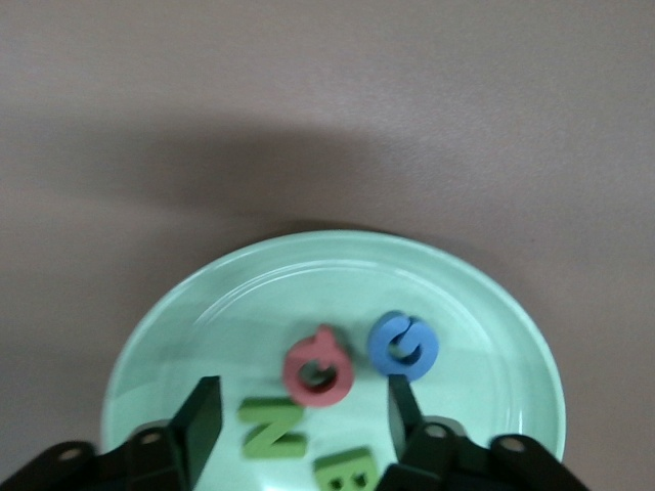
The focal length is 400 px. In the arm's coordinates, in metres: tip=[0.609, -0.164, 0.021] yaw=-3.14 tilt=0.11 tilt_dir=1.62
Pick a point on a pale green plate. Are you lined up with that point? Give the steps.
Pale green plate: at (228, 322)
Where the gripper would land: (305, 368)
Gap right in the picture: about -0.034 m
Gap up in the picture: about 0.022 m
Picture right, in the arm's axes = (cos(yaw), sin(yaw)) = (cos(-3.14), sin(-3.14)) = (-1.000, -0.002)
Picture up, in the arm's axes = (-sin(yaw), cos(yaw)) = (0.002, -1.000)
Move = gap right * picture right + gap up * picture up = -0.034 * (-1.000, -0.002) + 0.022 * (0.002, -1.000) = (0.034, -0.022) m
Target = tip + move = (0.609, -0.164) + (0.034, -0.022) = (0.643, -0.186) m
Distance to move = sqrt(0.034^2 + (-0.022)^2) = 0.040 m
Lined up (within 0.02 m)? 0.040 >= 0.02, so no
